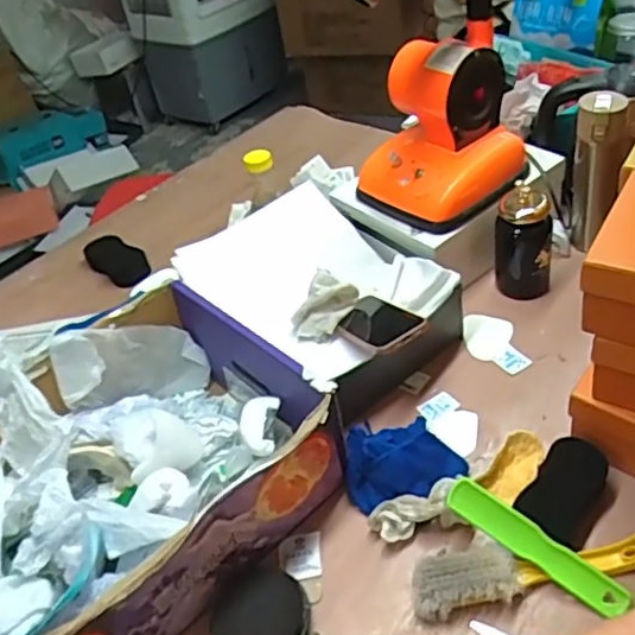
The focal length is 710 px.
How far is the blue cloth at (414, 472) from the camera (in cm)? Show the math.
Opposite edges: (345, 466), (468, 466)
Real span ≈ 13.9 cm
Span in the image = 468 − 345 = 123 px
Distance from the camera = focal length × real span / span in the image = 710 × 13.9 / 123 = 80.2 cm
